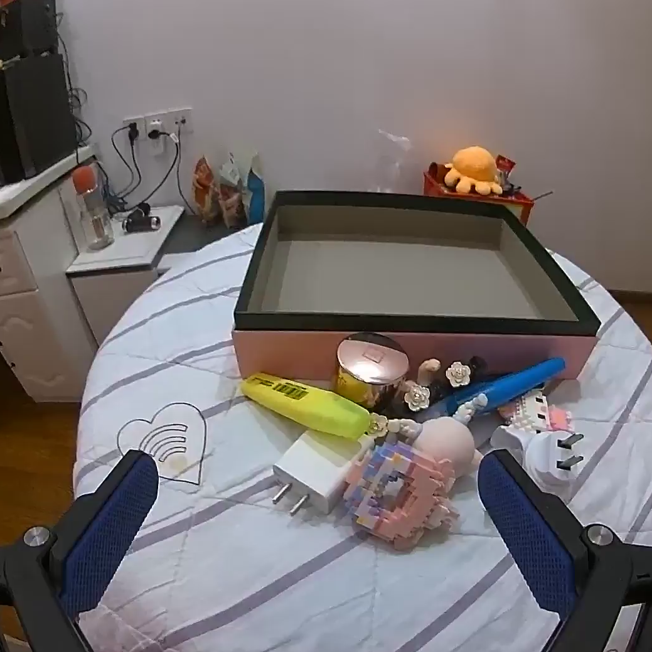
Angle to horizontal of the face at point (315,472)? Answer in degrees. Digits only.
2
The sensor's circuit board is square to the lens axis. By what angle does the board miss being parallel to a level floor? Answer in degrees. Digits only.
51
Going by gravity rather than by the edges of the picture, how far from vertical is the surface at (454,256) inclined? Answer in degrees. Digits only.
88
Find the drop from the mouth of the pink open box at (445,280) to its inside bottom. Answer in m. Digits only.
0.052
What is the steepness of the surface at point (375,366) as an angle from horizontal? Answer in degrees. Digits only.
7
